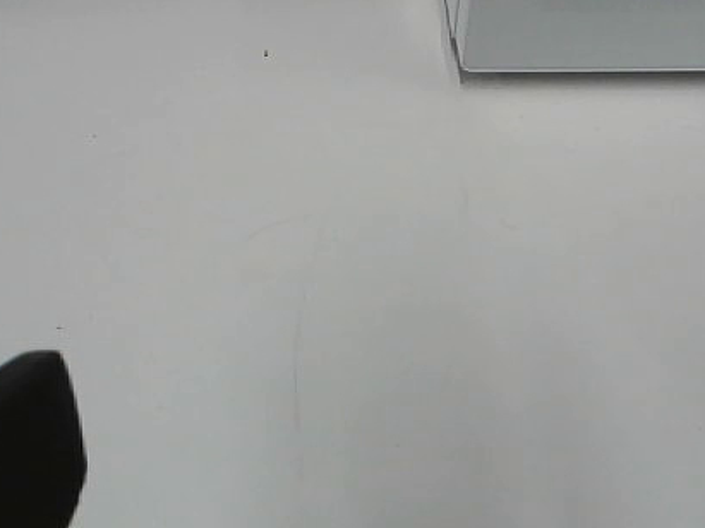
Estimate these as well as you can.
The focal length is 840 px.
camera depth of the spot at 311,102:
52.3 cm.
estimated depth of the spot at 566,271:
43.9 cm.
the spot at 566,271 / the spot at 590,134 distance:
10.9 cm.
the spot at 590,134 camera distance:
50.2 cm.
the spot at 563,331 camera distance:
41.5 cm.
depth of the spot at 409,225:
46.0 cm.
